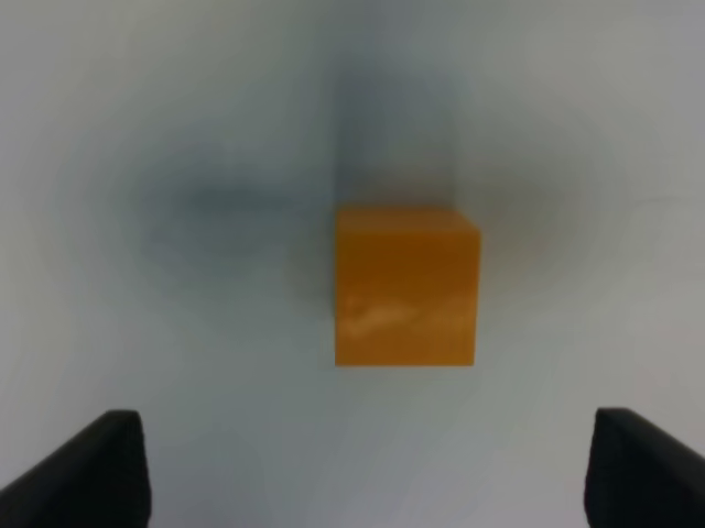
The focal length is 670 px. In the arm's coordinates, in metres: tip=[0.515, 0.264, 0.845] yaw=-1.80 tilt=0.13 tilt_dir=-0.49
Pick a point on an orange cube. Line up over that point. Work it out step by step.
Orange cube: pixel (407, 286)
Going straight down, the gripper lands at: (361, 316)
Gap right in the image ≈ 0.012 m
Gap up in the image ≈ 0.008 m
Image right, in the arm's axes = (cos(yaw), sin(yaw)) = (cos(-1.80), sin(-1.80)) = (-0.227, -0.974)
Image up, in the arm's axes = (-sin(yaw), cos(yaw)) = (0.974, -0.227)
Move = gap right × image right + gap up × image up = 0.012 × (-0.227, -0.974) + 0.008 × (0.974, -0.227) = (0.005, -0.014) m
Goal = tip + move = (0.515, 0.264) + (0.005, -0.014) = (0.520, 0.250) m
Distance to move = √(0.005² + (-0.014)²) = 0.015 m
Lined up before moving (within 0.02 m)? 0.015 < 0.02, so yes
